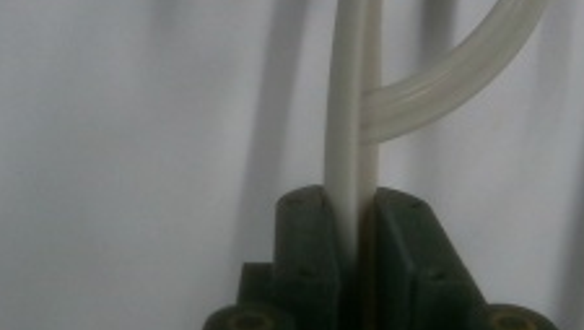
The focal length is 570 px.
Input: What distance separates the spot at pixel (x=172, y=157) from the camera?
[1] 0.06m
[2] 0.25m
[3] 0.09m
[4] 0.15m
Output: 4
Input: Could you work out the distance between the spot at pixel (x=582, y=284) and the spot at pixel (x=411, y=24)?
[1] 0.05m
[2] 0.14m
[3] 0.03m
[4] 0.09m
Output: 4
Input: Tell me the distance between the spot at pixel (x=455, y=128) and the spot at pixel (x=172, y=157).
[1] 0.08m
[2] 0.04m
[3] 0.01m
[4] 0.02m
Output: 1
Input: I need the actual distance from the spot at pixel (x=286, y=141) to the spot at pixel (x=50, y=66), not the on-screen one.
[1] 0.07m
[2] 0.04m
Output: 1
Input: Depth estimate for the spot at pixel (x=455, y=128), please.
[1] 0.60m
[2] 0.16m
[3] 0.31m
Output: 2
Input: Find the depth of the spot at pixel (x=489, y=107).
[1] 0.31m
[2] 0.16m
Output: 2
